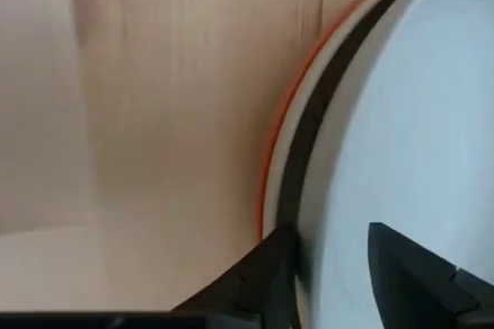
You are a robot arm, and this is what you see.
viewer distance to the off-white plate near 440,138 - 18.8 cm
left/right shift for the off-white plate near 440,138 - Right by 6.1 cm
